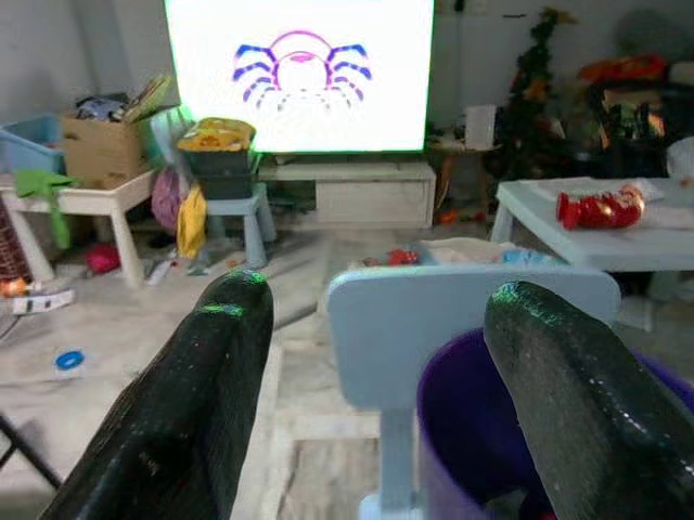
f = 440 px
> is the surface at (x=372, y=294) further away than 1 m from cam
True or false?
False
